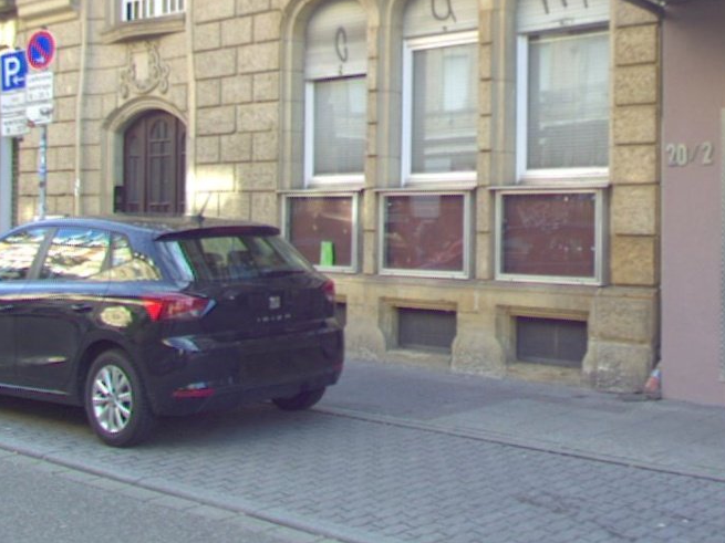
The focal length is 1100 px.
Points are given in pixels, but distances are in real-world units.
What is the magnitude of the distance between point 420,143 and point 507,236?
1.63 meters

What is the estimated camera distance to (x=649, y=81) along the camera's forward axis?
8.48 m

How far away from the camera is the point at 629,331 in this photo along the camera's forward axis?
853cm

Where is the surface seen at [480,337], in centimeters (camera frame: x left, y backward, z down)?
(-105, -966, 56)

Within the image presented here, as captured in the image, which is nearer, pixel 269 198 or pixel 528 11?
pixel 528 11

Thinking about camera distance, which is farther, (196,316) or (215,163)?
(215,163)

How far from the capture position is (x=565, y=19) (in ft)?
30.8

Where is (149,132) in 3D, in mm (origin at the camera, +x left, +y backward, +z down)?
(2613, -13922, -1691)

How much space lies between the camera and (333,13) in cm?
1137

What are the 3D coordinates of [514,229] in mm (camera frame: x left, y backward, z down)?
(-1336, -9530, -361)

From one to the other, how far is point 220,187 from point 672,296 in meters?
5.74

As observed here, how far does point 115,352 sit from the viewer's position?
7.21 meters

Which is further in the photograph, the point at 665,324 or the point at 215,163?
the point at 215,163

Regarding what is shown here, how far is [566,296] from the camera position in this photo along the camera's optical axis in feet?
29.5

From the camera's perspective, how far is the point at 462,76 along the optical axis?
10342 mm

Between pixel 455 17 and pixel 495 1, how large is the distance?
0.64 meters

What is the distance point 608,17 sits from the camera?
29.5 feet

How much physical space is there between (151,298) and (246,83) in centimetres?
542

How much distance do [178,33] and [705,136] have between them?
7.13m

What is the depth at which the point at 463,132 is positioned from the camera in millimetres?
10348

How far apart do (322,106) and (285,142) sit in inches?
21.7

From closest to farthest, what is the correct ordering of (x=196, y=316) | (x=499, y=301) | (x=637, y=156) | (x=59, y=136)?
(x=196, y=316), (x=637, y=156), (x=499, y=301), (x=59, y=136)

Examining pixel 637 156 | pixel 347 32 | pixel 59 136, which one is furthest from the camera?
pixel 59 136
